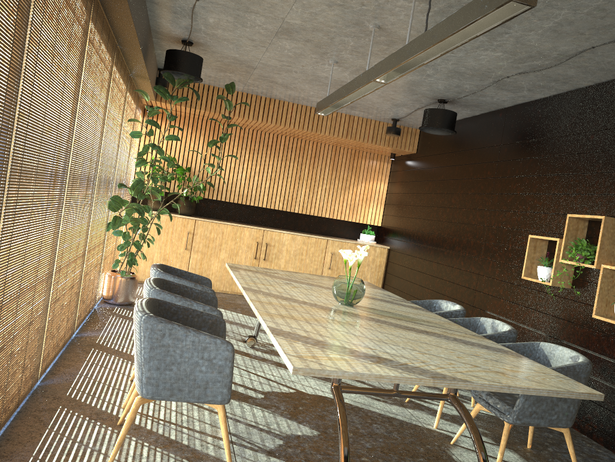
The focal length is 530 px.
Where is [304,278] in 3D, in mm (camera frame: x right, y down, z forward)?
(-31, 541, 6038)

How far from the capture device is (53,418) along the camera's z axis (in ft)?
12.0

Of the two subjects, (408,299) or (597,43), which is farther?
(408,299)

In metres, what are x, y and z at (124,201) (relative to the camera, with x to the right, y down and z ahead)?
(-2.74, -0.44, 7.97)

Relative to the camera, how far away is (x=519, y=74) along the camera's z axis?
5729 millimetres

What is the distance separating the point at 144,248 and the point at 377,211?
4598mm

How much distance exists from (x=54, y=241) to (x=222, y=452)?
6.49 feet

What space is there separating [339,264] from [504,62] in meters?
5.44

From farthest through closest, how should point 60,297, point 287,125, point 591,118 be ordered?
1. point 287,125
2. point 591,118
3. point 60,297

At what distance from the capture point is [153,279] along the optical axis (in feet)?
14.2

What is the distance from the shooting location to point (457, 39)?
332 centimetres

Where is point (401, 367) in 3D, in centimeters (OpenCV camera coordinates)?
(51, 74, 287)

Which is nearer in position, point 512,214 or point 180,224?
point 512,214

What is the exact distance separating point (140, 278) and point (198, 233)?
1258mm

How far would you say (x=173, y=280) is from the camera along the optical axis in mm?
4901

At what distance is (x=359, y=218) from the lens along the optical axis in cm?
1082

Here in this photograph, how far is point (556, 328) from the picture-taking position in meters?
5.64

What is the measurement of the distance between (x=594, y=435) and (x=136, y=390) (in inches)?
163

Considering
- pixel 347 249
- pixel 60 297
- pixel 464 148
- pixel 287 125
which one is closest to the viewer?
pixel 60 297

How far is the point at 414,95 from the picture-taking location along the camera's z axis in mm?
7348

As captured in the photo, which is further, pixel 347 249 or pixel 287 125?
pixel 347 249

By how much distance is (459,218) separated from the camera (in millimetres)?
7908

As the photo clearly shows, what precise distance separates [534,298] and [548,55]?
2.65 m
